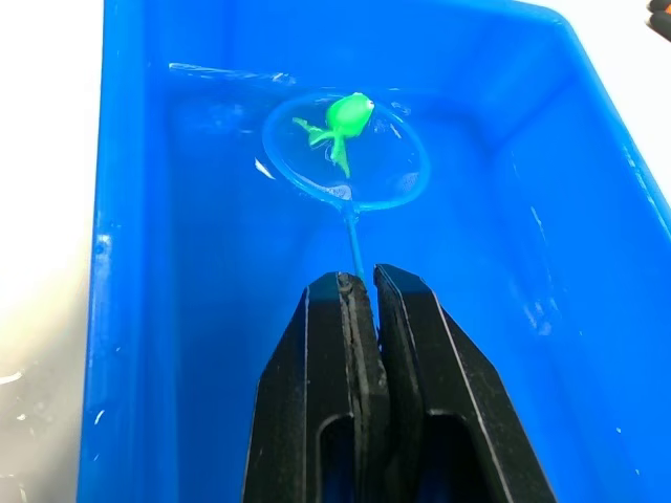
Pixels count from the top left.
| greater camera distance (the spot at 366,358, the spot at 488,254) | spot at 488,254 |
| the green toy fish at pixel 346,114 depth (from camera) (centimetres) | 17.1 |
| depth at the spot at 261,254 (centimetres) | 16.4 |
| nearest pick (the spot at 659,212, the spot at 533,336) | spot at 659,212 |
